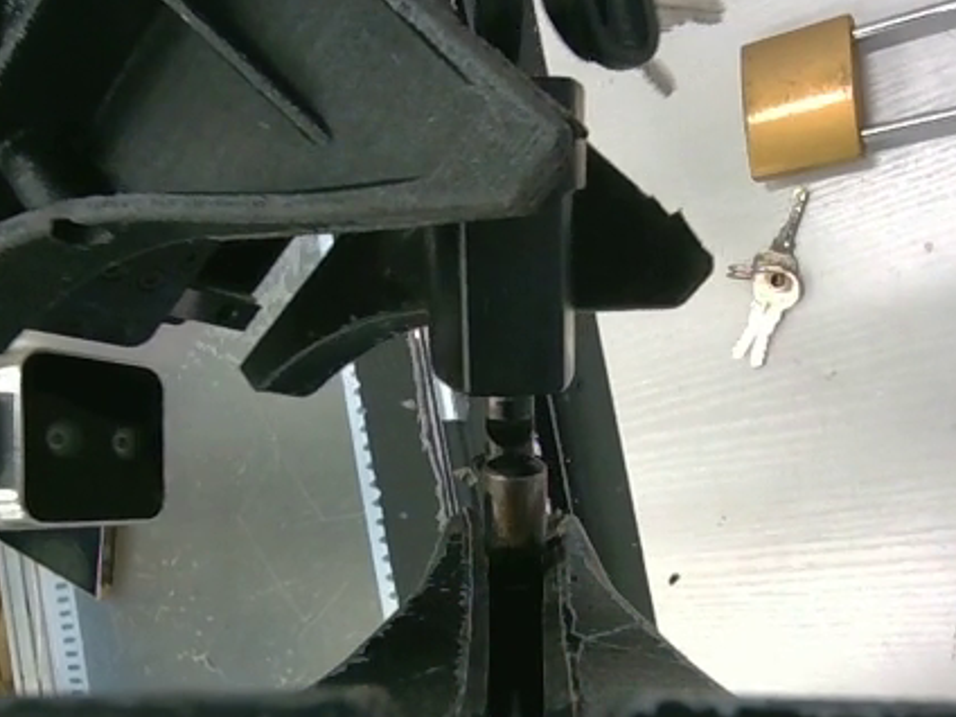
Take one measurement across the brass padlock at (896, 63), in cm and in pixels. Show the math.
Real size ~ 4.8 cm
Edge pixels: (887, 19), (912, 134)
Apparent size = sqrt((912 - 887)**2 + (134 - 19)**2) = 118 px
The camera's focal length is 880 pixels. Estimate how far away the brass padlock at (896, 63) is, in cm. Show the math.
Depth = focal length * real size / apparent size = 880 * 4.8 / 118 = 35.8 cm
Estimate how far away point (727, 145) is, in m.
0.386
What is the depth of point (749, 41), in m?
0.378
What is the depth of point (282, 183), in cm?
12.6
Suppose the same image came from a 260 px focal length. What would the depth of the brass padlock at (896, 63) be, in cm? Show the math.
Depth = focal length * real size / apparent size = 260 * 4.8 / 118 = 10.6 cm
